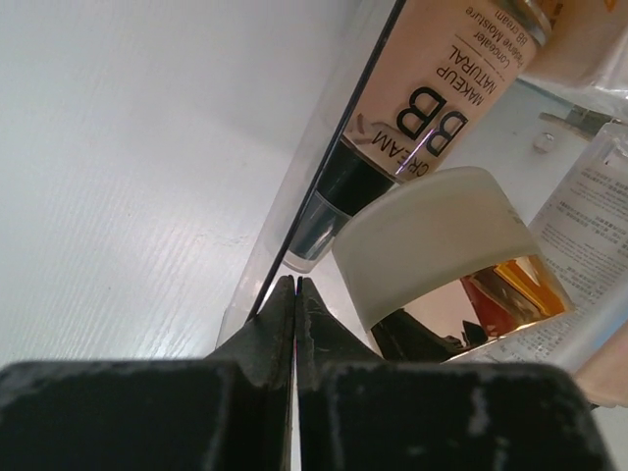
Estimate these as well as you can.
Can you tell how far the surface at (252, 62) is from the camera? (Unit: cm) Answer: I'd say 20.8 cm.
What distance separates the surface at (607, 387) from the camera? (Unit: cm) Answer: It's 16.1 cm away.
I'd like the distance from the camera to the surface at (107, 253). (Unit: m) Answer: It's 0.245 m away.
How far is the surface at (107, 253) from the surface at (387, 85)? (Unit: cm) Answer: Close to 20.1 cm.
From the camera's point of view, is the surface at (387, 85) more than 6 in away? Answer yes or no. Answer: no
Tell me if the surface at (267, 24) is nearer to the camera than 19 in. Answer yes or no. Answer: yes
